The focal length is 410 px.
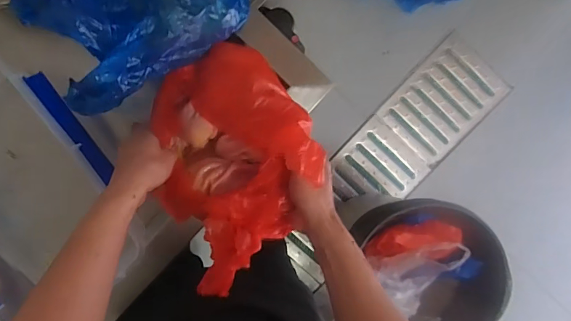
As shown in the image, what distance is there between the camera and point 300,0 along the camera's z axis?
1.380 m

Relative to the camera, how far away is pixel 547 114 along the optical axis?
1.674 metres

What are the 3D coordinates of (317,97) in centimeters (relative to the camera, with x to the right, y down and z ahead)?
(4.7, -9.8, 66.0)

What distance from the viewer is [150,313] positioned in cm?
60.6

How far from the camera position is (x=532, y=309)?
1.654 meters

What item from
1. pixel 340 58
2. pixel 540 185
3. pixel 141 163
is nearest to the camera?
pixel 141 163

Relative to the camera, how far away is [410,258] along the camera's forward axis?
3.890ft

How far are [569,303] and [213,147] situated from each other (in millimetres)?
1604

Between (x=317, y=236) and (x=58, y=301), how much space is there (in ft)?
1.045

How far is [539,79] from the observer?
1699 millimetres

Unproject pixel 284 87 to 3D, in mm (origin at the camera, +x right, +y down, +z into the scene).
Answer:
(-4, -112, 641)

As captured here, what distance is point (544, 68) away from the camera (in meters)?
1.692

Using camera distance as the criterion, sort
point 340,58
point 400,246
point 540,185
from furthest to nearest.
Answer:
point 540,185 > point 340,58 > point 400,246

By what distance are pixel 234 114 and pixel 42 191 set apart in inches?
15.56

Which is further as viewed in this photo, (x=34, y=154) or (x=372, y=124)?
(x=372, y=124)

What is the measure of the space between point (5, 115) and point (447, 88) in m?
1.362

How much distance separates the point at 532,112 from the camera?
169.5 centimetres

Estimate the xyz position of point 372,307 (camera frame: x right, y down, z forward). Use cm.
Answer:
(10.1, 17.6, 50.6)

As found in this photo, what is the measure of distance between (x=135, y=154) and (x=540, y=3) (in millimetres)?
1718

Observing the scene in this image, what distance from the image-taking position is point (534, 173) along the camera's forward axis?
168.6cm

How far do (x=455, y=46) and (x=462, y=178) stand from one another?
496 millimetres

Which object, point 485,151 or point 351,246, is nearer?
point 351,246

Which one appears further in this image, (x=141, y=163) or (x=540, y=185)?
(x=540, y=185)
